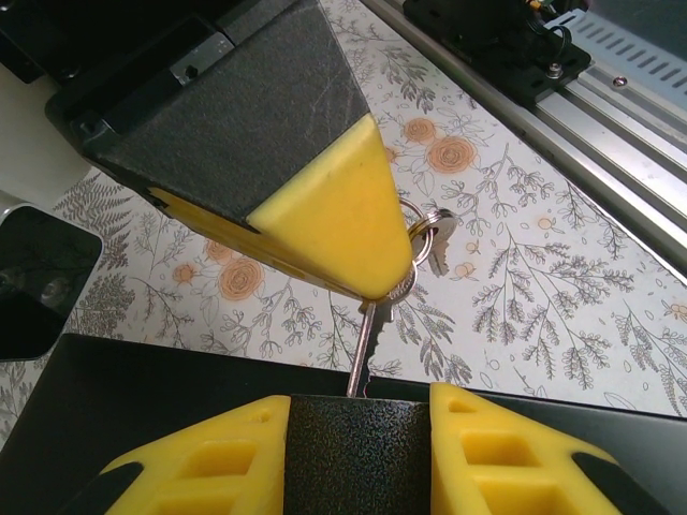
Compute the displacement from the fingertips to the silver key in the end-effector frame.
0.2 cm to the right, 1.0 cm up and 1.1 cm forward.
Give me the depth of the padlock.
(a) 11.8 cm
(b) 8.1 cm
b
